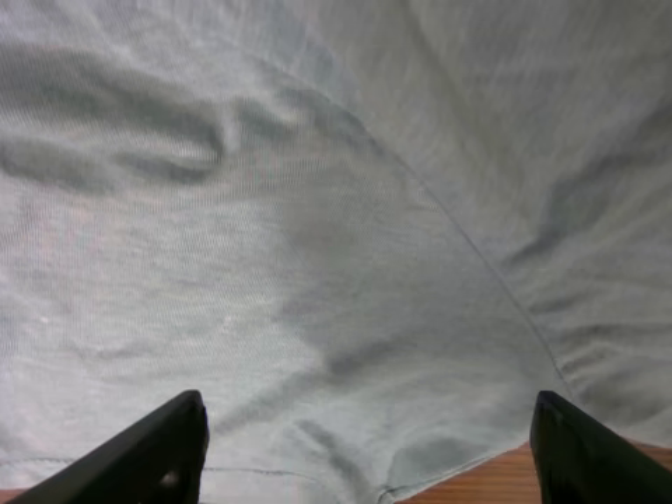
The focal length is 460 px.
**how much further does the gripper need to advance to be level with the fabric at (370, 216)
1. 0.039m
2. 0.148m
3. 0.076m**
1

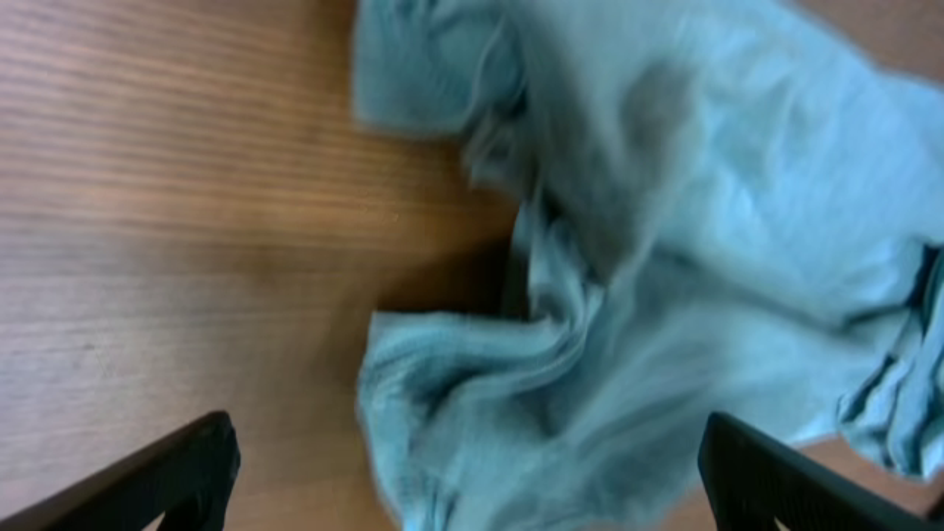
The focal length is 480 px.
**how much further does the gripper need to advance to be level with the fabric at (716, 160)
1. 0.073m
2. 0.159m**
1

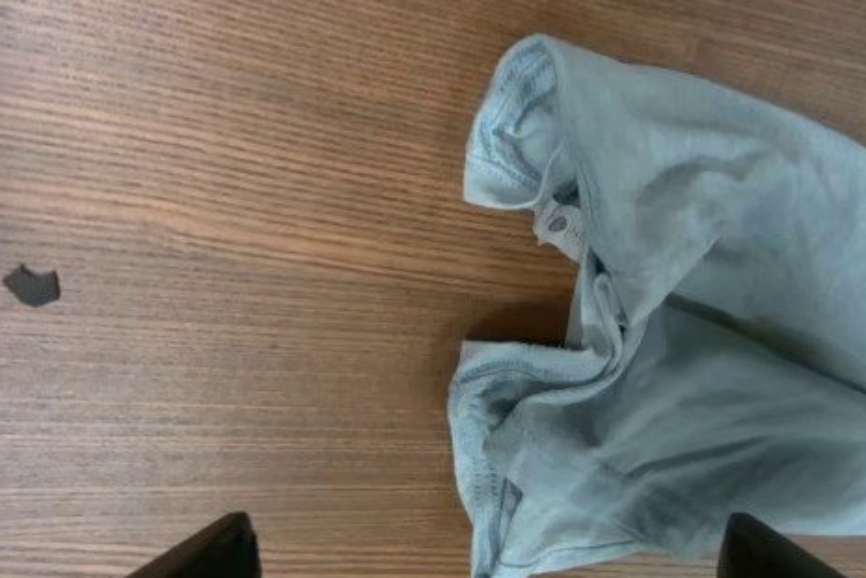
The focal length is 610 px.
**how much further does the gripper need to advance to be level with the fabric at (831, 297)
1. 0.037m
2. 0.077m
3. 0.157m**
3

